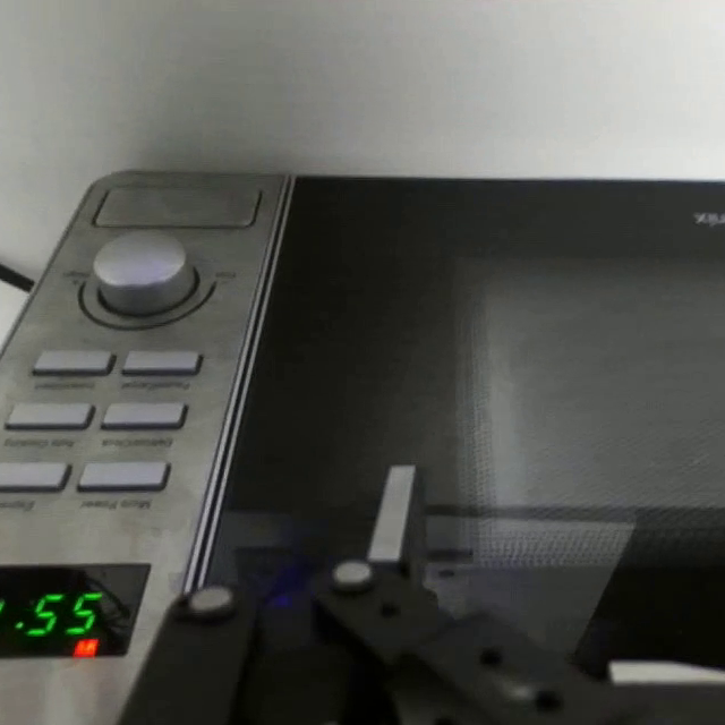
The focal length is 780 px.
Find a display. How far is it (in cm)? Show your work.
Position in the image: (6, 612)
Endpoints: (15, 567), (16, 657)
Size in the image = √((16 − 15)² + (657 − 567)²) = 90 px
Real size ≈ 2.3 cm
Depth = focal length × real size / size in the image = 780 × 2.3 / 90 = 19.9 cm
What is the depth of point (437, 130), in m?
0.33
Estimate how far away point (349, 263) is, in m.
0.29
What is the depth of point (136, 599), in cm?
19.4
